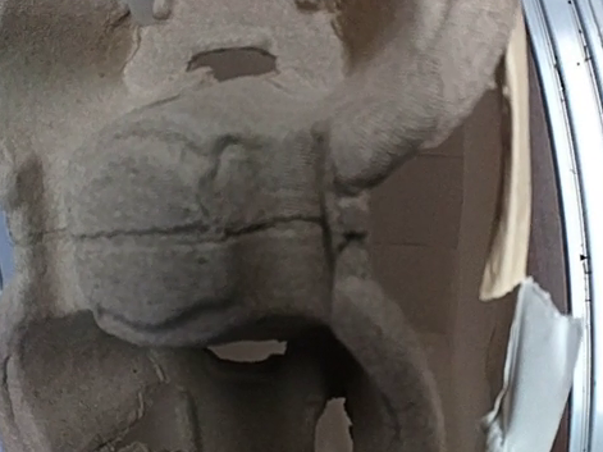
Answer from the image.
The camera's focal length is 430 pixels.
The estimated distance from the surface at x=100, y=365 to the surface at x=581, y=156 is 32 cm.
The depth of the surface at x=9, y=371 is 8 cm.
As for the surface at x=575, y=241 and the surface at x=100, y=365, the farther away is the surface at x=575, y=241.
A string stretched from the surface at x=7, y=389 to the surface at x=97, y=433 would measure 3 cm.
